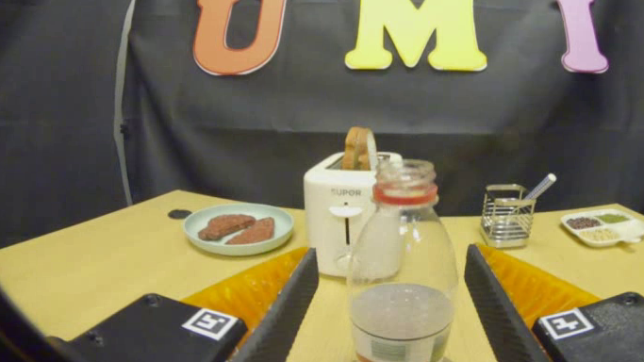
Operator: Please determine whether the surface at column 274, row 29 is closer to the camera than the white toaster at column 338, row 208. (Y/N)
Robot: N
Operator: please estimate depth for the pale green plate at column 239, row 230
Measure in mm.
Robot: About 559 millimetres
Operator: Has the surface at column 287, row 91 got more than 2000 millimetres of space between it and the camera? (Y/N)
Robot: N
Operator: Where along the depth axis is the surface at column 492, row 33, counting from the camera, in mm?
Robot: About 577 millimetres
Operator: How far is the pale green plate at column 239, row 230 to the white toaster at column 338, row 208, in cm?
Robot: About 26.5 centimetres
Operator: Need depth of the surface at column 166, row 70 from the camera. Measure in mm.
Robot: About 809 millimetres
